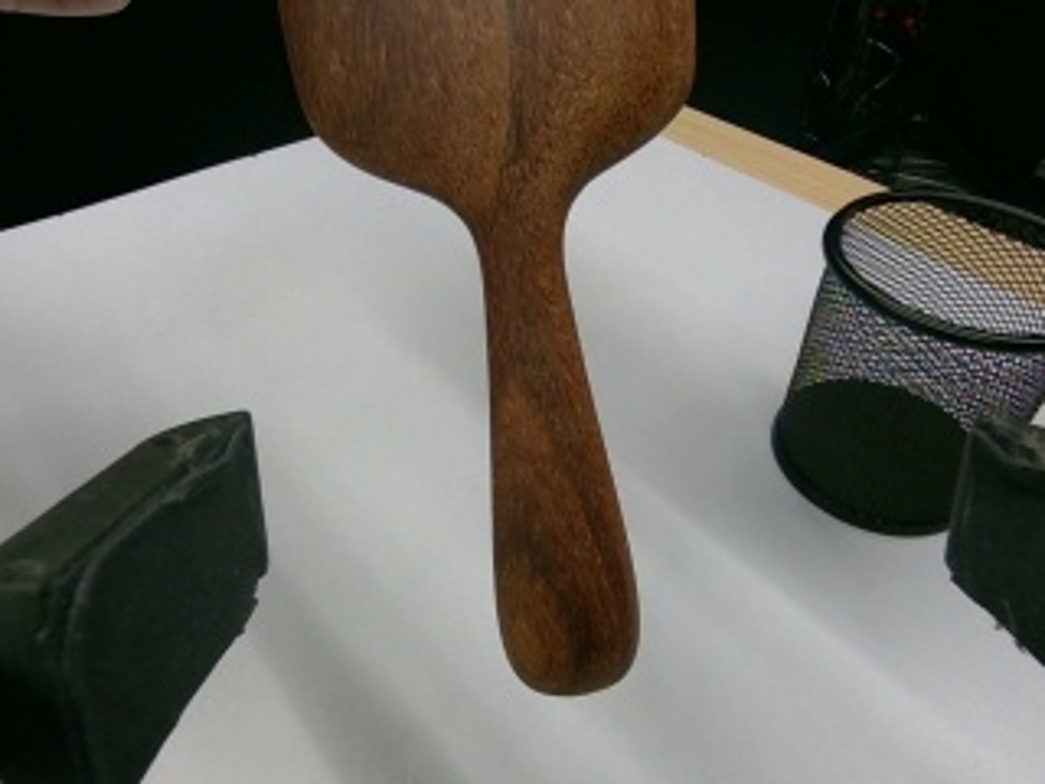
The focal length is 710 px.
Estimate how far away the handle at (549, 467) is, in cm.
14.8
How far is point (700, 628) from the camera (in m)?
0.241
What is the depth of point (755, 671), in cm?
23.0
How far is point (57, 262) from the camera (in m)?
0.398
